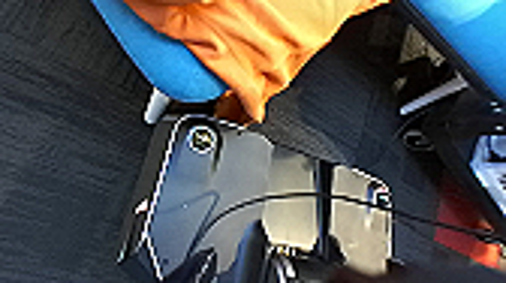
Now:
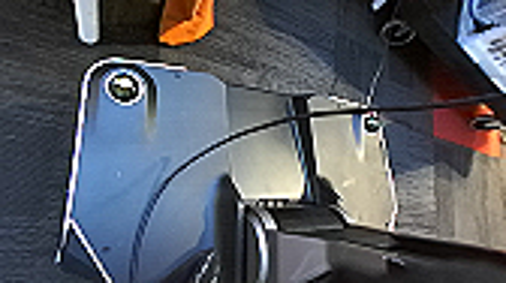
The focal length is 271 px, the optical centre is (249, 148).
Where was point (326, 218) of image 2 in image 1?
[331, 274]
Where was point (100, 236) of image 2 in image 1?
[164, 251]
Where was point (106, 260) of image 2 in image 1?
[165, 270]
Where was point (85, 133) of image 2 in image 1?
[168, 170]
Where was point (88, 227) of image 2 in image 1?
[157, 242]
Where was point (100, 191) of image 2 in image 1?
[170, 216]
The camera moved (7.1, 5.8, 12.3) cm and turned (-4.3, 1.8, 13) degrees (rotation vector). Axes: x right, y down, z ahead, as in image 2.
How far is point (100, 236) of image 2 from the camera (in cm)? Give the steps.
In image 1: (164, 251)
Lens distortion: small
Corrected for the turn = (164, 251) rotated by (4.3, -1.8, -13) degrees = (180, 246)
Shift in x = 180 - 100 = 80 px
Pixels from centre = 180 - 249 = -69 px
Depth = (focal length * move right - pixels from centre * move ahead) / shift = (271 * 7.1 - (-69) * 12.3) / 80 = (1924.1 - (-848.7)) / 80 = 2772.8 / 80 = 34.7 cm
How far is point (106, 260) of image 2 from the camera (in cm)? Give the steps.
In image 1: (165, 270)
Lens distortion: small
Corrected for the turn = (165, 270) rotated by (4.3, -1.8, -13) degrees = (185, 263)
Shift in x = 185 - 106 = 79 px
Pixels from centre = 185 - 249 = -64 px
Depth = (focal length * move right - pixels from centre * move ahead) / shift = (271 * 7.1 - (-64) * 12.3) / 79 = (1924.1 - (-787.2)) / 79 = 2711.3 / 79 = 34.3 cm
